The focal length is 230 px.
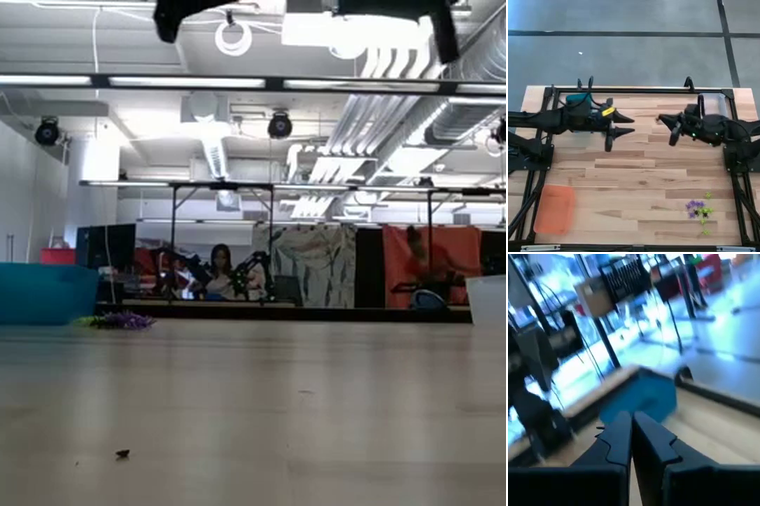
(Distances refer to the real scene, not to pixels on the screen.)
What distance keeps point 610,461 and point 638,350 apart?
321.0 centimetres

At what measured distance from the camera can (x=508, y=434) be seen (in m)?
2.42

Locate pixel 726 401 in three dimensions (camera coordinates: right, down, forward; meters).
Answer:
(0.214, 0.050, 0.551)

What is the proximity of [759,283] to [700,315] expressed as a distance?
1.12 metres

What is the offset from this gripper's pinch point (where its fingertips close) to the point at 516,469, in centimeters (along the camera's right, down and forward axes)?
(-1.8, -0.4, -7.6)

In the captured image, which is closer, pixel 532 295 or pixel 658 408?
pixel 658 408

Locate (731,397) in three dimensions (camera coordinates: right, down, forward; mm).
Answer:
(225, 40, 552)

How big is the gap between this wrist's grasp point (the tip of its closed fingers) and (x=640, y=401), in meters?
0.56

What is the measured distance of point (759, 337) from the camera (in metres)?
2.44

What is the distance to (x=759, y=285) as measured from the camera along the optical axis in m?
3.68

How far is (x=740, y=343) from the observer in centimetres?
247.8

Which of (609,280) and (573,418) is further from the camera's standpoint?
(609,280)

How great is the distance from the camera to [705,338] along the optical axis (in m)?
2.84

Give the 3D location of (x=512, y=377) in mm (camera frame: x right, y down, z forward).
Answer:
(-134, -3, 238)

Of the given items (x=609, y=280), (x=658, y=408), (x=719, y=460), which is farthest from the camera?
(x=609, y=280)

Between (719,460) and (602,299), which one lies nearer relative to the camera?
(719,460)

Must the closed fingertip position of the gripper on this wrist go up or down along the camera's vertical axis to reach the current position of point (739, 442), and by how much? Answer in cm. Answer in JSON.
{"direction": "down", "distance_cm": 10.3}

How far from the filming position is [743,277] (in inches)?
166.51

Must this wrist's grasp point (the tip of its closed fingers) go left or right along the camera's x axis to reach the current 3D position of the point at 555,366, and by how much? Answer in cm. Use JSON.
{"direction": "left", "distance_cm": 8.9}

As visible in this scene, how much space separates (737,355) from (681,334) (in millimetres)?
1005

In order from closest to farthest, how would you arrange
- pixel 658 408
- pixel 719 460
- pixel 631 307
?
pixel 719 460, pixel 658 408, pixel 631 307

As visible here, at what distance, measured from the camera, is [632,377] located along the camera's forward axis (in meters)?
0.80

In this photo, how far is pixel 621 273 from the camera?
2.20 m

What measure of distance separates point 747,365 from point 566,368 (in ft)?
8.43

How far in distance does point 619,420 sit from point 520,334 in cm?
17.6

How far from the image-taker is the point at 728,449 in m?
0.46

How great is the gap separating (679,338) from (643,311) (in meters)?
1.05
